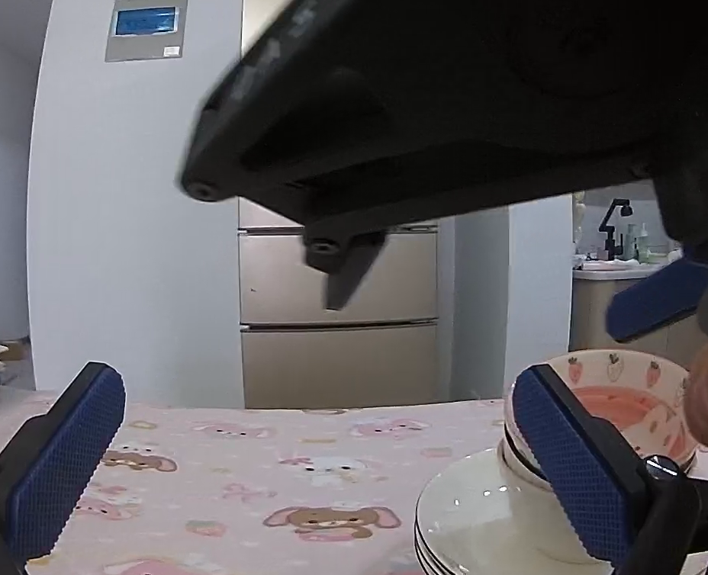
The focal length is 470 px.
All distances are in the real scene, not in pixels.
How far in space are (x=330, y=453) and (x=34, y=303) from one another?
1.674 m

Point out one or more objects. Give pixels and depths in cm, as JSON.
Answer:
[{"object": "top bowl", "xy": [634, 403], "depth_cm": 26.0}]

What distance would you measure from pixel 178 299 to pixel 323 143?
5.584 feet

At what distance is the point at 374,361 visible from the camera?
48.47 inches

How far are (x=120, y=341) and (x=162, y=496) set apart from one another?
1491mm

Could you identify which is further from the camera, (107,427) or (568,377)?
(568,377)

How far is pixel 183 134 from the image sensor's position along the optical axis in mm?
1584

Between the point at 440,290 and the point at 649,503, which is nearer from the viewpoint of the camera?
the point at 649,503

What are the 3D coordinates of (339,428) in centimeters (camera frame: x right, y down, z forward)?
(-1.4, 16.1, 51.5)

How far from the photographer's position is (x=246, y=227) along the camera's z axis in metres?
1.154

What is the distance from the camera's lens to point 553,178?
7.2 centimetres

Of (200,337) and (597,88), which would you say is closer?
(597,88)

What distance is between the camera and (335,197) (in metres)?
0.091

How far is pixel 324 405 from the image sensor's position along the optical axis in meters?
1.224

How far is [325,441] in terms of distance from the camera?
478 mm

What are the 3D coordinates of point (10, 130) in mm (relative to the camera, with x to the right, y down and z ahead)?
(-2636, -1139, 2731)

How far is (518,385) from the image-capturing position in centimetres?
11.2

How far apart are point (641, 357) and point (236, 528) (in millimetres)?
298
